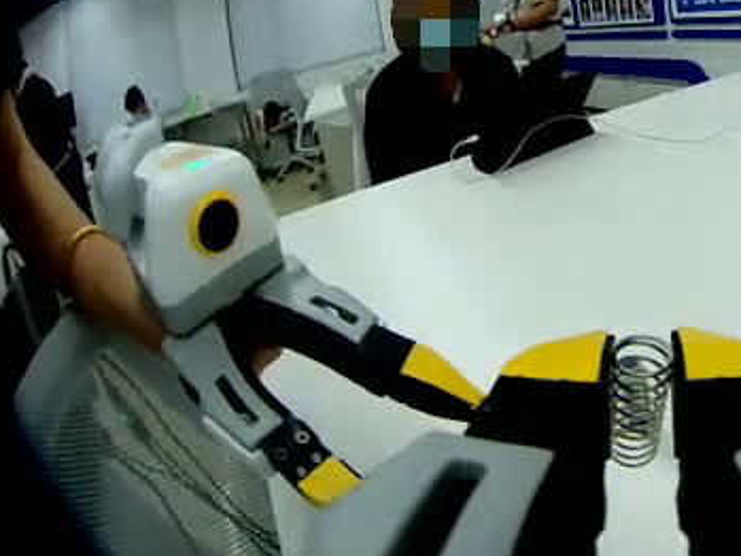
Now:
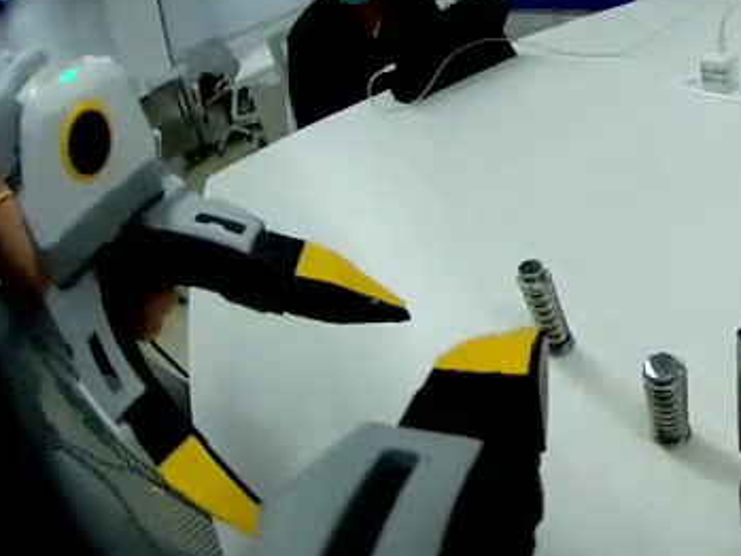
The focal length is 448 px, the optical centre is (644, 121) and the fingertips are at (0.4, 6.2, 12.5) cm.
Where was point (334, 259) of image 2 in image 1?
[438, 363]
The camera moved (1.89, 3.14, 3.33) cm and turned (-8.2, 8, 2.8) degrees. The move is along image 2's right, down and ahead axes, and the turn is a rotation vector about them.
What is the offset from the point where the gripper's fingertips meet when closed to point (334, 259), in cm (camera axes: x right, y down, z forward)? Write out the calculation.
In image 1: (438, 363)
Lens distortion: too large to triangulate
Depth ≈ 13.7 cm
Right of the camera ≈ -12.1 cm
Down from the camera ≈ 5.4 cm
Offset = (right, down, depth) − fingertips = (-12.1, 5.4, 13.7) − (0.4, 6.2, 12.5) = (-12.5, -0.8, 1.2) cm
Would the fingertips close on that exact spot? no
